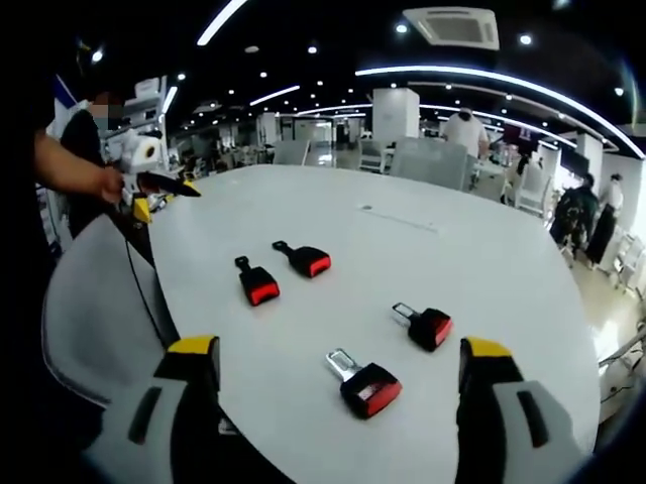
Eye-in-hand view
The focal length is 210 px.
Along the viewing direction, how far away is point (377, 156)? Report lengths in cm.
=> 325.3 cm
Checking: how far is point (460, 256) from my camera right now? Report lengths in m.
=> 0.413 m
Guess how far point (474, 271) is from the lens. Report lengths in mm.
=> 364 mm
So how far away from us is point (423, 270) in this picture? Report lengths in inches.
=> 14.8 in
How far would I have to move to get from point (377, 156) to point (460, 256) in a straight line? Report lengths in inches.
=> 128.1 in
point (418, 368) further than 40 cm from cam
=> nope
